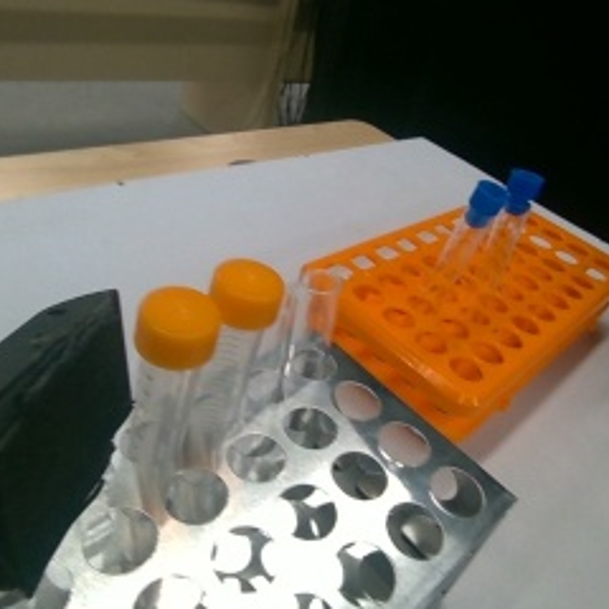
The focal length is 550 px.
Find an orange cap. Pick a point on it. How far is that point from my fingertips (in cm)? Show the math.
Where the fingertips would meet: pixel (370, 314), depth ≈ 11.2 cm
Orange cap: pixel (178, 320), depth ≈ 13.6 cm
Forward = object depth − fingertip depth = 13.6 − 11.2 = 2.4 cm
Right of the fingertips ≈ -4.5 cm
Down from the fingertips ≈ 0.2 cm
Distance = √(forward² + right² + down²) = √(2.4² + (-4.5)² + 0.2²) = 5.1 cm
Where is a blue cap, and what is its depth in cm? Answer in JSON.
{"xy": [488, 196], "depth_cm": 25.7}
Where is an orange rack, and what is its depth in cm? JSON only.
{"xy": [455, 356], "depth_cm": 28.2}
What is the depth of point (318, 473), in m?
0.174
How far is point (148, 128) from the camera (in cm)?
208.9
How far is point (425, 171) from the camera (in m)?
0.601
